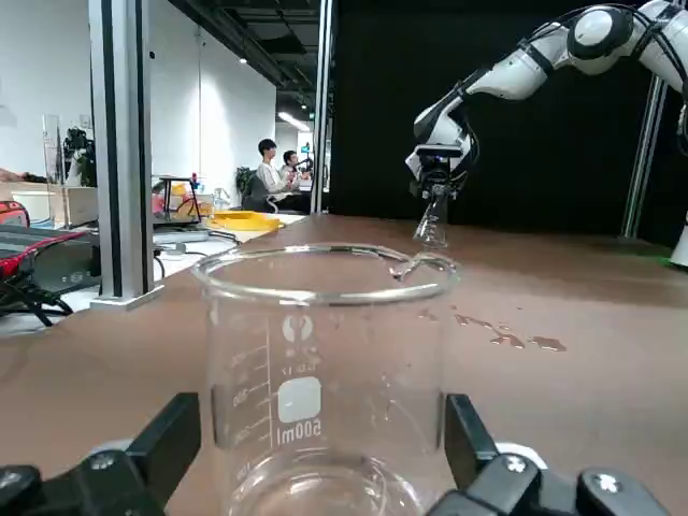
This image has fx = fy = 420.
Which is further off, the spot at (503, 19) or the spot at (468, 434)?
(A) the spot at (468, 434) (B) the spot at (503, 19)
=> (B)
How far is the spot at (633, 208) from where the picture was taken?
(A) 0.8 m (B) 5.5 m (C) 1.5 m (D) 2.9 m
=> (C)
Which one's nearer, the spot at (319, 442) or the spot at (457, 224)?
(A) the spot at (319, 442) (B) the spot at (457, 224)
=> (A)
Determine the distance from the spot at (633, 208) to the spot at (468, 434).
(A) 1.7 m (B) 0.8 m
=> (A)
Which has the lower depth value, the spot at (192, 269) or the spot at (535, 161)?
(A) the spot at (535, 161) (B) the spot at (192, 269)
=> (B)
